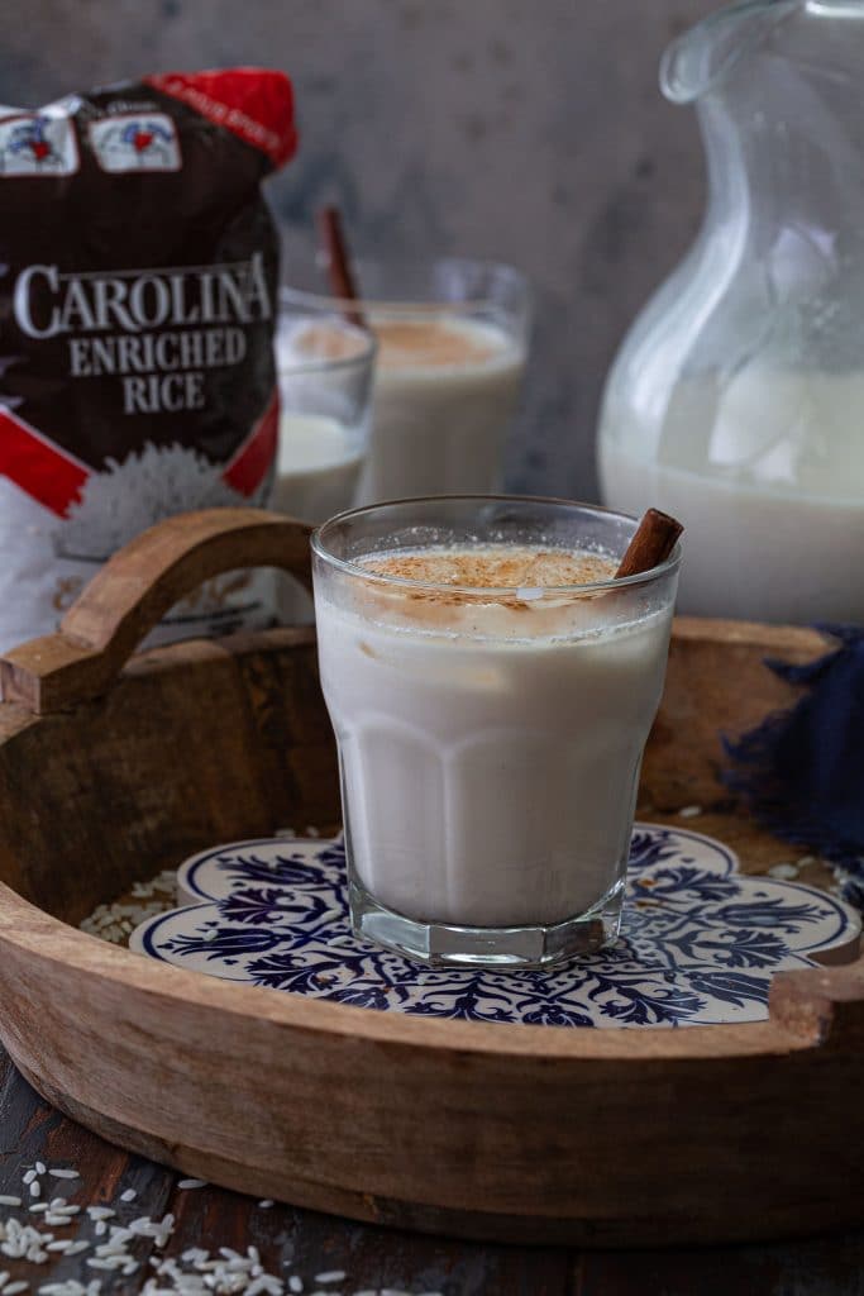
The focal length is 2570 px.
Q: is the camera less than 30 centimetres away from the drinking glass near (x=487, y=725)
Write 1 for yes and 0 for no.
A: 0
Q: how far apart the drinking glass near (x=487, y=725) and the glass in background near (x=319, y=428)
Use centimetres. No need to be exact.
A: 29 centimetres
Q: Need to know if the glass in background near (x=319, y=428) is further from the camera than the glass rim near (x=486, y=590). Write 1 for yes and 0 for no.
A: 1
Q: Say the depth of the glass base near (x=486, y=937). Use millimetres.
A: 606 millimetres
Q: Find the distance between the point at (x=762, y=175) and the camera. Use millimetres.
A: 790 millimetres
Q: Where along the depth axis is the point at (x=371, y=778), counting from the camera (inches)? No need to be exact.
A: 24 inches
